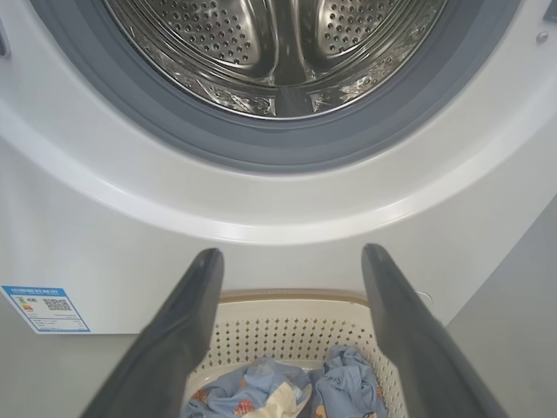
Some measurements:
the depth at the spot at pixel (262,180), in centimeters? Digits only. 33.1
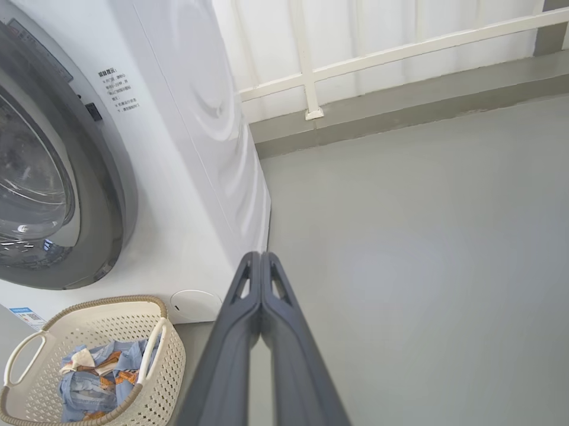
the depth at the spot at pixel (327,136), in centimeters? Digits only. 111.4
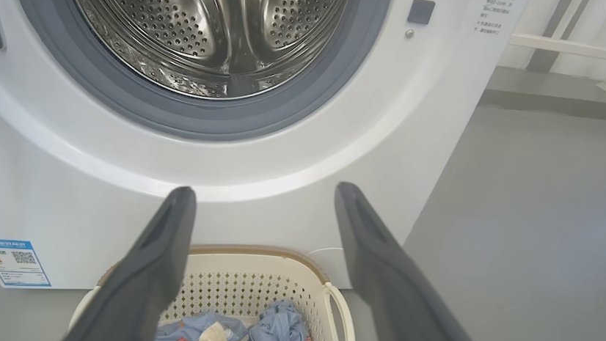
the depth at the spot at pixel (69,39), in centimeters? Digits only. 29.3
